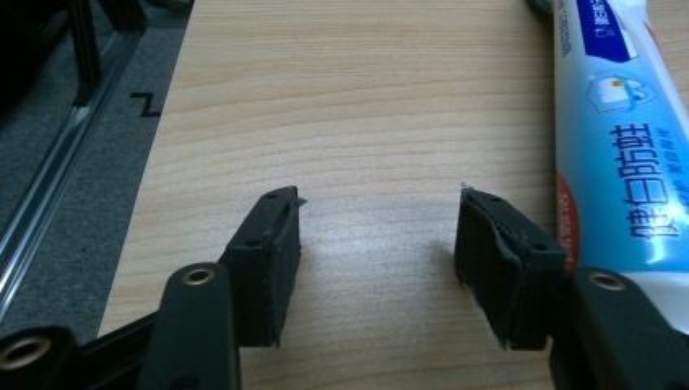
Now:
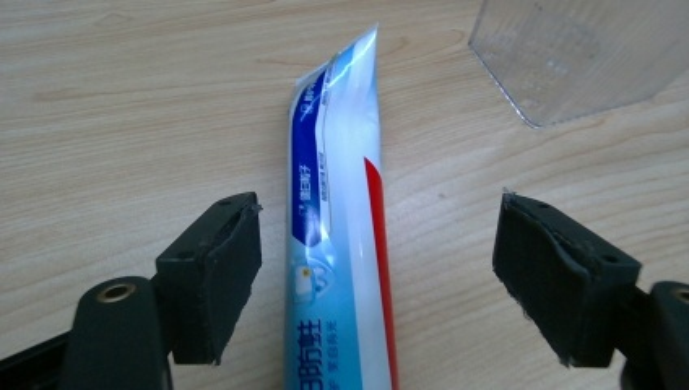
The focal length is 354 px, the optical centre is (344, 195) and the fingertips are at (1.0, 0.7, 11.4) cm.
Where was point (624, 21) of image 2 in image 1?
out of view
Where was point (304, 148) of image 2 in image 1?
out of view
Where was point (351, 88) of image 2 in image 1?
out of view
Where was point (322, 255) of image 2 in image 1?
[635, 72]
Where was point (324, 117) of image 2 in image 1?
out of view
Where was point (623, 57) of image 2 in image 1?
out of view
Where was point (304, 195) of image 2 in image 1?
[601, 21]
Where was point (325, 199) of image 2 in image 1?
[624, 29]
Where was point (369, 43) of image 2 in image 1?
out of view
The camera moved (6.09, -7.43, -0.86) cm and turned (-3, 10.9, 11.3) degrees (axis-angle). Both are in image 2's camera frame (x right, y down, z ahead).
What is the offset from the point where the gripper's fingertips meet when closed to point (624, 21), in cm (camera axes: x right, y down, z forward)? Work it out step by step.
Same point in image 1: out of view, so can't triangulate
Depth by eye ≈ 14.0 cm
Right of the camera = (x - centre x) × depth / focal length = (624 - 344) × 14.0 / 354 = 11.1 cm
Down from the camera = (y - centre y) × depth / focal length = (21 - 195) × 14.0 / 354 = -6.9 cm
From the fingertips = (right, down, depth) - fingertips = (11.1, -6.9, 14.0) - (1.0, 0.7, 11.4) = (10.1, -7.6, 2.6) cm
Is that point where the fingertips would close? no
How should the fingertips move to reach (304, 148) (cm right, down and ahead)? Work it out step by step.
Same point in image 1: out of view, so can't triangulate
Depth by eye ≈ 13.9 cm
Right of the camera = (x - centre x) × depth / focal length = (304 - 344) × 13.9 / 354 = -1.6 cm
Down from the camera = (y - centre y) × depth / focal length = (148 - 195) × 13.9 / 354 = -1.8 cm
From the fingertips = (right, down, depth) - fingertips = (-1.6, -1.8, 13.9) - (1.0, 0.7, 11.4) = (-2.6, -2.5, 2.5) cm
Is that point where the fingertips would close? no
